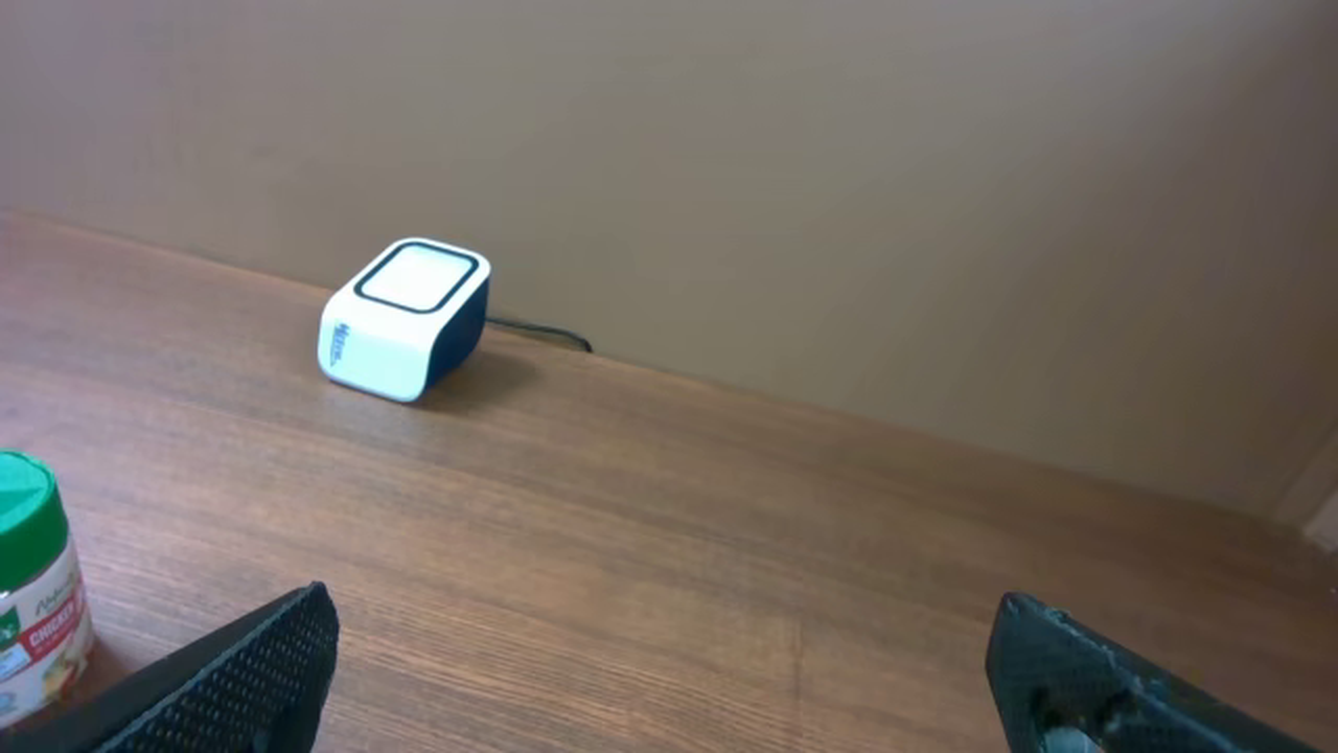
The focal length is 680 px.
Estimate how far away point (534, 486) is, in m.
0.44
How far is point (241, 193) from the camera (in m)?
0.64
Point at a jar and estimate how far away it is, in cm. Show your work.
Position in the image: (44, 605)
Endpoints: (47, 467), (47, 703)
Apparent size = 703 - 467 = 236 px
Real size ≈ 8.9 cm
Depth = focal length * real size / apparent size = 680 * 8.9 / 236 = 25.6 cm
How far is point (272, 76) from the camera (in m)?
0.59
